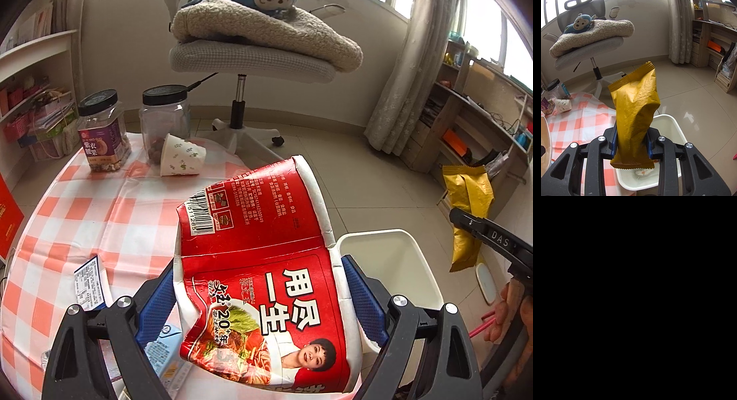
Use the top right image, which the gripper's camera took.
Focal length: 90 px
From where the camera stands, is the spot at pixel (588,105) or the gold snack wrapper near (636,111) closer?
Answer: The gold snack wrapper near (636,111).
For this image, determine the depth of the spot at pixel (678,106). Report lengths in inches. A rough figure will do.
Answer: 27 in.
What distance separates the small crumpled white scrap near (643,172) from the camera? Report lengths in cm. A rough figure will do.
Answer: 35 cm.
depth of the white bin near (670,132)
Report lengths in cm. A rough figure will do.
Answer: 33 cm.
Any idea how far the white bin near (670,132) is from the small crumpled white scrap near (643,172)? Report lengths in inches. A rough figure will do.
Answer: 10 in.
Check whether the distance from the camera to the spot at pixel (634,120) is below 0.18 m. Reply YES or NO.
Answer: YES.
